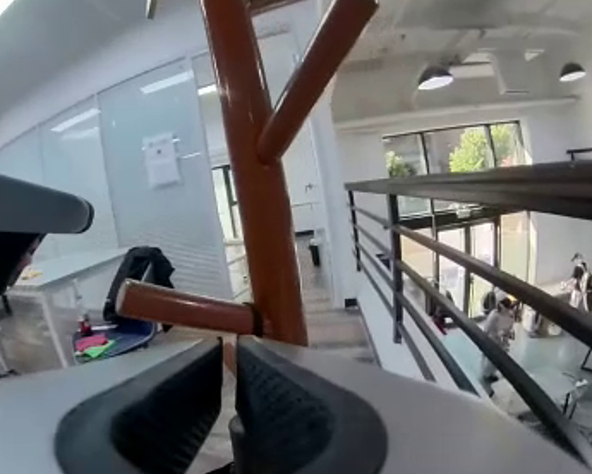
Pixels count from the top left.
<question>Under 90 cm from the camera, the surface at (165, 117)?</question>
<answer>no</answer>
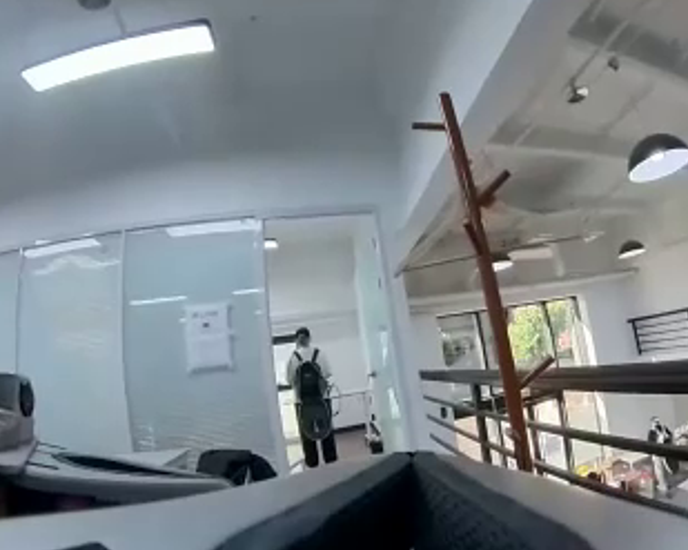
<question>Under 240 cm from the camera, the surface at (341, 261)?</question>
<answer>no</answer>
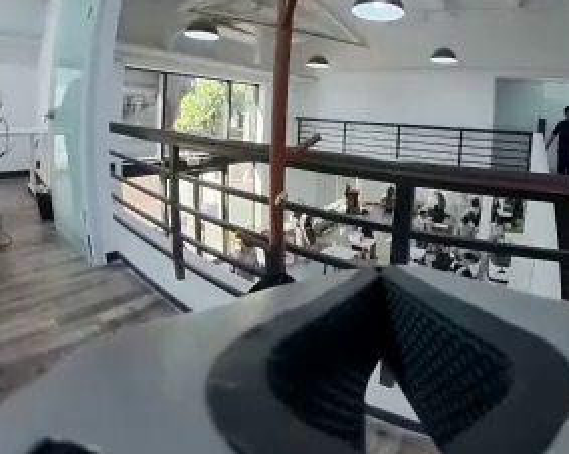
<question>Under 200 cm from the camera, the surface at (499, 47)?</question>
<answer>no</answer>
